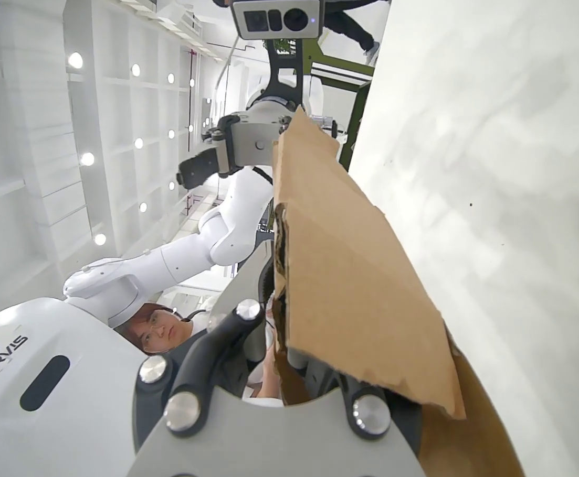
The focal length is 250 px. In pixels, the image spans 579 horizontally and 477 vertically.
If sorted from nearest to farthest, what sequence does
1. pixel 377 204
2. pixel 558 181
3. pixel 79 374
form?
1. pixel 558 181
2. pixel 79 374
3. pixel 377 204

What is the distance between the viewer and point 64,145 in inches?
148.61

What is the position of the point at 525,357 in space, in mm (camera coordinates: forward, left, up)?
(176, -180, -91)

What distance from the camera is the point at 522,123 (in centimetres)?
19.7

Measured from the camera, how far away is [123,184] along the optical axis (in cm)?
480.7

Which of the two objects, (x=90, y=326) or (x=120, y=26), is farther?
(x=120, y=26)

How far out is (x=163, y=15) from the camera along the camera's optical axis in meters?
3.98

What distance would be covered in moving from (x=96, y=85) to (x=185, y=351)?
545.5cm

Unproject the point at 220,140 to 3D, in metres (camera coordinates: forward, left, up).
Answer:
(0.209, 0.058, 0.082)

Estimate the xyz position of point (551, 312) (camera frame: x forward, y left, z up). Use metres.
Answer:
(0.162, -0.186, -0.053)

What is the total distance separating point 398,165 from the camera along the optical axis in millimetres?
399

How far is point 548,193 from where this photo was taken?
0.567ft

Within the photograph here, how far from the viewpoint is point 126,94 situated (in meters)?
4.44

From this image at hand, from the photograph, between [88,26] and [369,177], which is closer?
[369,177]

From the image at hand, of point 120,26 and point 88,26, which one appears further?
point 120,26

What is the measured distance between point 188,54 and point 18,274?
5832 mm

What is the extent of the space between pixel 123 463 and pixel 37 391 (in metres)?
0.13

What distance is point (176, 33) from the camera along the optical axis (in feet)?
15.72

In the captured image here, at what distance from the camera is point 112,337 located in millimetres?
371

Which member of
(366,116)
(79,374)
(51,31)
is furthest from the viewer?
(51,31)

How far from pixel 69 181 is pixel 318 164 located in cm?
536.7

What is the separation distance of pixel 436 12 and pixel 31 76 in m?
5.05

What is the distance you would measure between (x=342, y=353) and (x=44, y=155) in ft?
17.11
